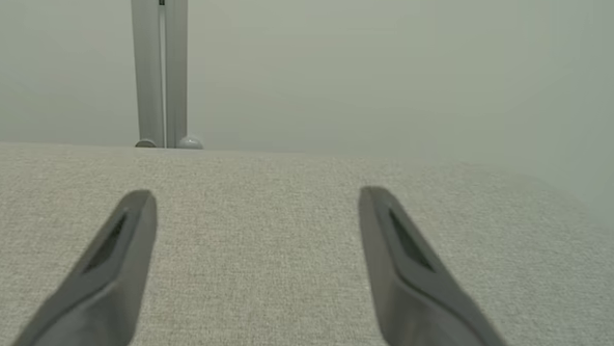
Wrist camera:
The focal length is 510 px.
* **pixel (340, 51) camera distance:** 73 cm
* **farther item, pixel (608, 192) vs pixel (453, 41):** pixel (608, 192)
* **camera depth of pixel (52, 184):** 38 cm
* **pixel (340, 51) ↔ pixel (608, 192) distance:** 49 cm
* **pixel (102, 87) z-depth:** 71 cm
* **true distance pixel (52, 184) to pixel (477, 18):** 59 cm
* **Euclidean pixel (453, 41)–pixel (240, 25):** 29 cm
